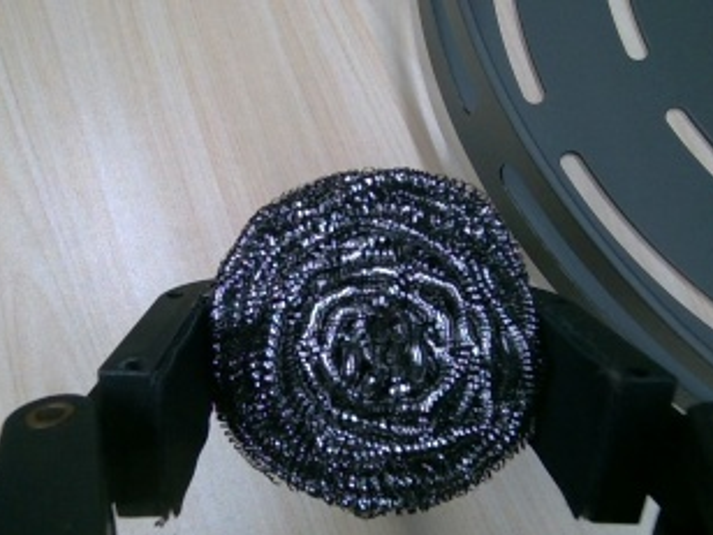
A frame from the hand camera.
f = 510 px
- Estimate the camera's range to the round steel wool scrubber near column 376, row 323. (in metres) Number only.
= 0.065
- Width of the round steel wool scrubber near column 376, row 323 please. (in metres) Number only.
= 0.044
